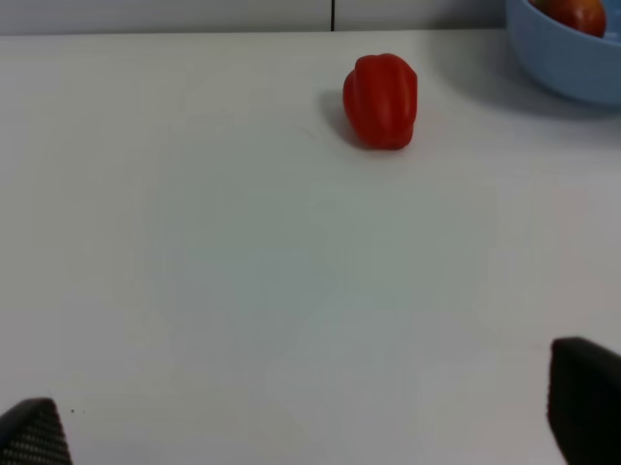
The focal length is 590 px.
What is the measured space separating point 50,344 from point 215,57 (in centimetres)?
36.0

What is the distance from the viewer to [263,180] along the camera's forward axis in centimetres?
52.7

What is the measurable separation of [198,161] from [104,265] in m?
0.134

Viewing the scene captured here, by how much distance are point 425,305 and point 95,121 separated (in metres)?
0.365

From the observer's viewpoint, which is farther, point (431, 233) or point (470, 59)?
point (470, 59)

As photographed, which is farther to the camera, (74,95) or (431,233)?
(74,95)

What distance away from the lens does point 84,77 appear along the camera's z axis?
0.627 metres

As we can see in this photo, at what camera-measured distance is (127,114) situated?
58.7 cm

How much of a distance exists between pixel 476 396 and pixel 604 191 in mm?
237

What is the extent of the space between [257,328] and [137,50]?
38.4cm

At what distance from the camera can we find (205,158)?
54.6cm

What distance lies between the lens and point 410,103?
524mm

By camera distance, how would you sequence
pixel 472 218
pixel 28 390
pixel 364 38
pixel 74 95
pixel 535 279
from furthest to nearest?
pixel 364 38, pixel 74 95, pixel 472 218, pixel 535 279, pixel 28 390

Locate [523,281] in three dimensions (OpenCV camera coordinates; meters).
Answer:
(0.163, 0.040, 0.453)

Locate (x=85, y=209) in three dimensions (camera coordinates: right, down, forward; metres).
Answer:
(-0.190, -0.017, 0.505)

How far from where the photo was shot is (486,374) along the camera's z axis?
404mm

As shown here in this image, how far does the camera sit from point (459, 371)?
40.5cm

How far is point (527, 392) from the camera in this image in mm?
395

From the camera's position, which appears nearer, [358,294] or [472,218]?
[358,294]

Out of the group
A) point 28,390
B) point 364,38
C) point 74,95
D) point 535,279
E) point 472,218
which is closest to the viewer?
point 28,390

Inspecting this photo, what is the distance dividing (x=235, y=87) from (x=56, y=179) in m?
0.199

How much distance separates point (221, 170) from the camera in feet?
1.758

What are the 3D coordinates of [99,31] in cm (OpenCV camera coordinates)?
(-23.6, -22.3, 67.1)
